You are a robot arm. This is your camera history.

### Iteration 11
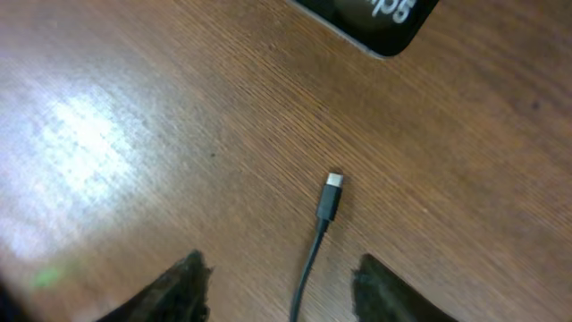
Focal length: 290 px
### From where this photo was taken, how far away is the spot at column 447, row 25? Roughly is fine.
Approximately 6 in.


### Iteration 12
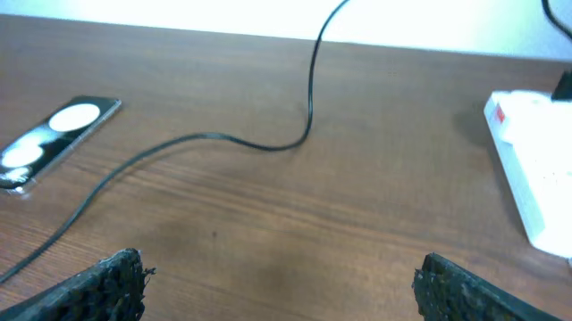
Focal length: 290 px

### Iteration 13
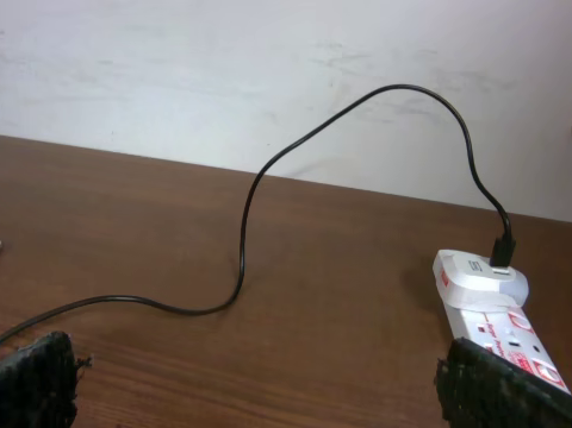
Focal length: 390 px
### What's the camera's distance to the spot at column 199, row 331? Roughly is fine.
The camera is 13 in from the spot at column 199, row 331.

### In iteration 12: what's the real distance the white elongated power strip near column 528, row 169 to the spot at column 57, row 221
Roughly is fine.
My estimate is 16 in.

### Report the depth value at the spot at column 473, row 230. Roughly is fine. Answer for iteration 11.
Estimated at 6 in.

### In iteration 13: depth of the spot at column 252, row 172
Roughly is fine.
25 in, roughly.

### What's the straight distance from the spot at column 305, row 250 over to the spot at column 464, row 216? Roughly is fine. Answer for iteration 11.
About 3 in apart.

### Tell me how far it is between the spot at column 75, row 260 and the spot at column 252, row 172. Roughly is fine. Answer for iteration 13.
About 12 in, straight-line.

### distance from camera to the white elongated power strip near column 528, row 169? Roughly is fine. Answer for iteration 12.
It's roughly 10 in from the lens.

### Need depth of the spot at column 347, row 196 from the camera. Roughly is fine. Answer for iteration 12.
Maybe 10 in.

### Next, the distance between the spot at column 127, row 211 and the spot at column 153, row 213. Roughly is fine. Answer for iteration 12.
About 1 in apart.

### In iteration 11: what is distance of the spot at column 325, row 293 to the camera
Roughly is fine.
Close to 6 in.

